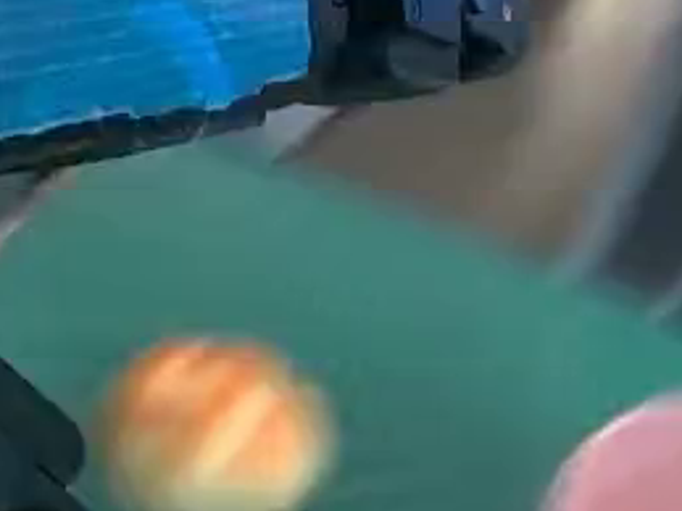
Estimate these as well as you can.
### What's the depth of the point at 596,367 in this frame, in cm?
48.2 cm

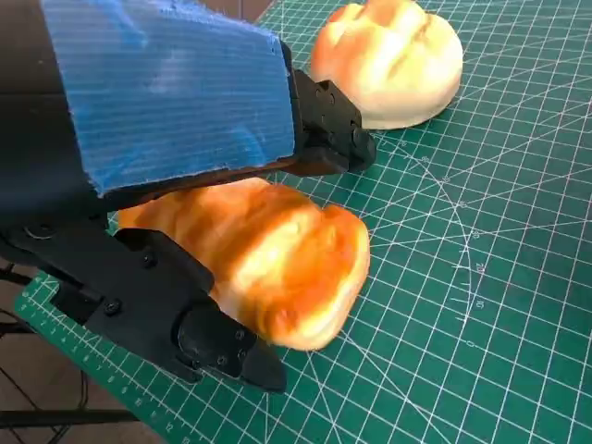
### What's the depth of the point at 380,282 in this frame, in cm?
15.6 cm

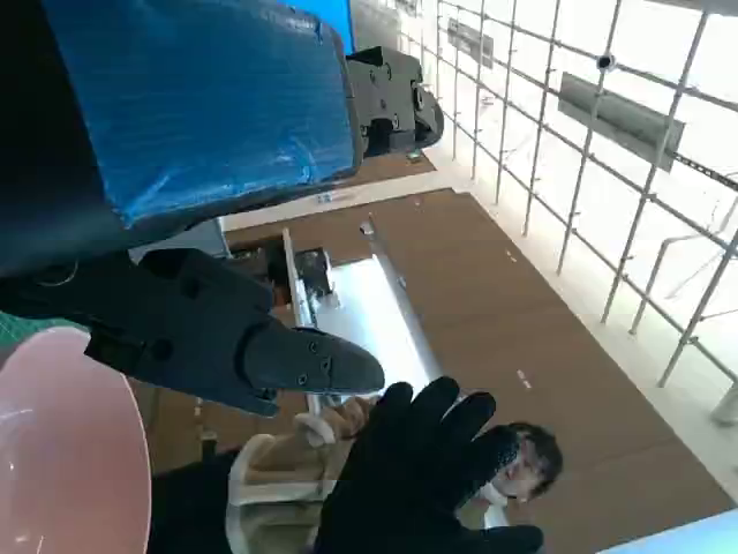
### What's the depth of the point at 667,142 in this frame, in cm?
255.5 cm

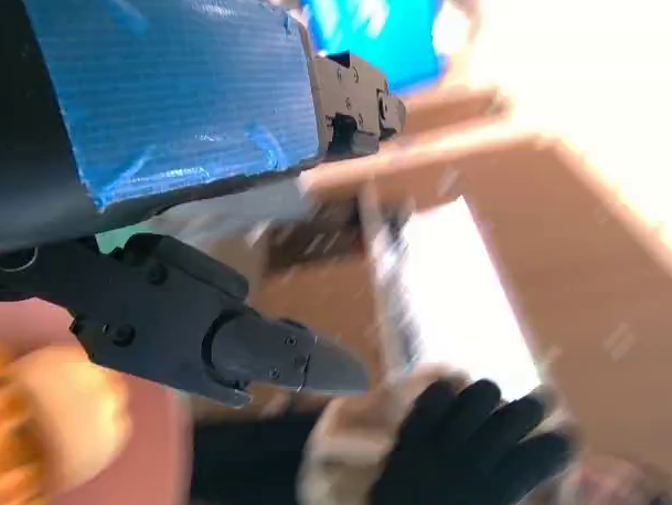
### What's the depth of the point at 511,230 in this frame, in cm?
276.7 cm

